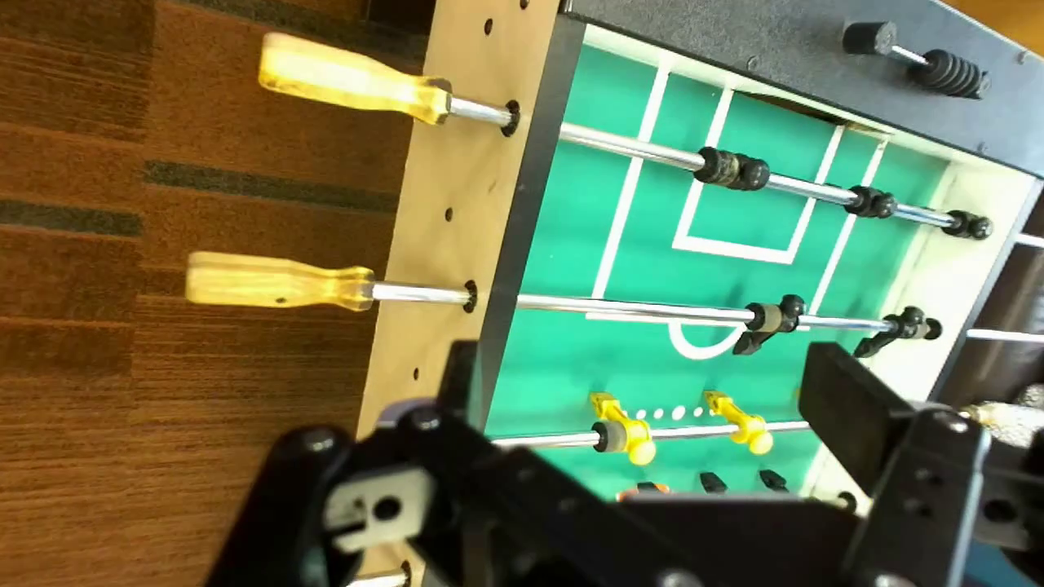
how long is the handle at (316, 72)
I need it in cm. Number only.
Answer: 12.1
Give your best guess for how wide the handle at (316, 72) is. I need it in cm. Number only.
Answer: 3.4
